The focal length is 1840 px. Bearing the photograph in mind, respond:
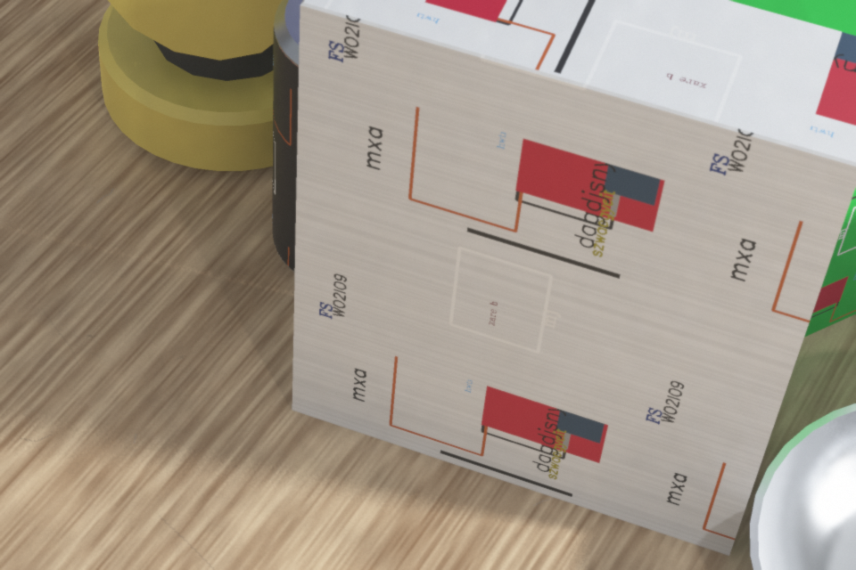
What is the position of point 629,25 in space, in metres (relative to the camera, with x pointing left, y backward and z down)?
(-0.062, -0.566, -0.080)

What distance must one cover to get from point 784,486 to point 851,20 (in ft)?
0.562

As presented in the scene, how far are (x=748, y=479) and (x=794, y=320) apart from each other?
86mm

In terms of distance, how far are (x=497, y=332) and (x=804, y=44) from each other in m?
0.148

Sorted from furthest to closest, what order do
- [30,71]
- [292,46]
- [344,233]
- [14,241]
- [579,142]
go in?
[30,71]
[14,241]
[292,46]
[344,233]
[579,142]

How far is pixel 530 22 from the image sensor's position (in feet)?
1.851

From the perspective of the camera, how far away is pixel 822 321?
2.480 ft

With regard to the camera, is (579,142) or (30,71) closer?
(579,142)

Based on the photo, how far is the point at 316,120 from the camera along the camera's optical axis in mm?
597

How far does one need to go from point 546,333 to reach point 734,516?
103 millimetres

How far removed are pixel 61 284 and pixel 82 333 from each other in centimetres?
2.8

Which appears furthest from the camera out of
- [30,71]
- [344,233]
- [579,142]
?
[30,71]

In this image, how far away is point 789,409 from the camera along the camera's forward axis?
0.733m

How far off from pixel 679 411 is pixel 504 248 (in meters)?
0.088

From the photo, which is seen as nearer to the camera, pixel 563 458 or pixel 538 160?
pixel 538 160

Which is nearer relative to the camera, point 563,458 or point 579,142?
point 579,142

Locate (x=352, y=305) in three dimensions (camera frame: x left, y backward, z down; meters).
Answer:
(0.027, -0.657, 0.007)

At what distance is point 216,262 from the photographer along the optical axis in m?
0.764

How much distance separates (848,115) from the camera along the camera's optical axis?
54.6 centimetres

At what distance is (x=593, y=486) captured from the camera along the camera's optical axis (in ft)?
2.239

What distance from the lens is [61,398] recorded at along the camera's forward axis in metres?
0.712

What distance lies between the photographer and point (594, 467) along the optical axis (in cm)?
67.4

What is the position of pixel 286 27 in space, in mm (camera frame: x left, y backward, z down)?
(52, -680, -96)
